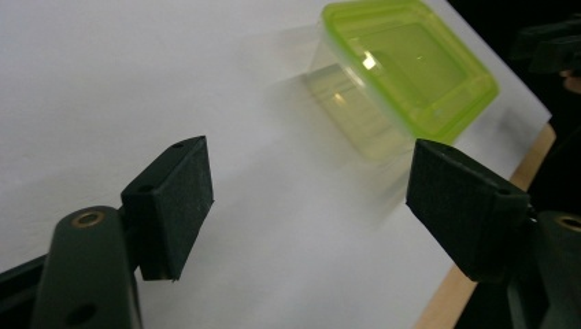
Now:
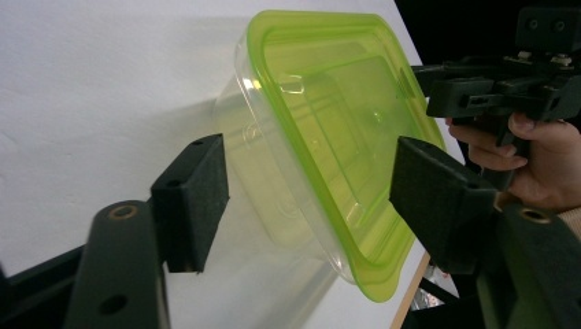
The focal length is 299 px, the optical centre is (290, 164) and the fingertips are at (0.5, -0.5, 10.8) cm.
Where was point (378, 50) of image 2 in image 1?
[415, 19]
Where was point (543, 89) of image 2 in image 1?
out of view
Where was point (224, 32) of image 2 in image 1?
[304, 35]
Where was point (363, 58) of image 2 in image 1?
[403, 24]
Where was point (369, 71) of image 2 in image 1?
[409, 32]
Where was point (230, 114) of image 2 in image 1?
[318, 80]
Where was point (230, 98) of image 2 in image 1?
[315, 69]
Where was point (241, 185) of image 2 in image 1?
[332, 121]
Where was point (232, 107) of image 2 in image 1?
[319, 76]
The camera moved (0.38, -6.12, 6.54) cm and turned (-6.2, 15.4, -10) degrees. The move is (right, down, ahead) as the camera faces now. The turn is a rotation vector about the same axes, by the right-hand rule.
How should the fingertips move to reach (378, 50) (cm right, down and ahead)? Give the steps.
Same point in image 1: (415, 19)
Lens distortion: small
With the camera's turn undone = (415, 19) rotated by (6.2, -15.4, 10) degrees = (357, 8)
Disparity in y = 8 - 50 = -42 px
Pixels from centre = 8 - 164 = -156 px
Depth = (focal length * move down - pixels from centre * move ahead) / disparity = (299 * (-6.12) - (-156) * 6.54) / (-42) = (-1829.88 - (-1020.24)) / (-42) = -809.64 / (-42) = 19.3 cm
Right of the camera = (x - centre x) * depth / focal length = (378 - 290) * 19.3 / 299 = 5.7 cm
Down from the camera = (y - centre y) * depth / focal length = (50 - 164) * 19.3 / 299 = -7.4 cm
From the fingertips = (right, down, depth) - fingertips = (5.7, -7.4, 19.3) - (0.5, -0.5, 10.8) = (5.2, -6.9, 8.5) cm
If I closed now, would that point be between the fingertips? no
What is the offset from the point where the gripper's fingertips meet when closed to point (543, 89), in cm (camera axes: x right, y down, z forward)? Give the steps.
Same point in image 1: out of view, so can't triangulate
Depth by eye ≈ 19.5 cm
Right of the camera ≈ 16.7 cm
Down from the camera ≈ -5.0 cm
From the fingertips = (right, down, depth) - fingertips = (16.7, -5.0, 19.5) - (0.5, -0.5, 10.8) = (16.2, -4.5, 8.7) cm
If I closed now, would that point be between the fingertips? no
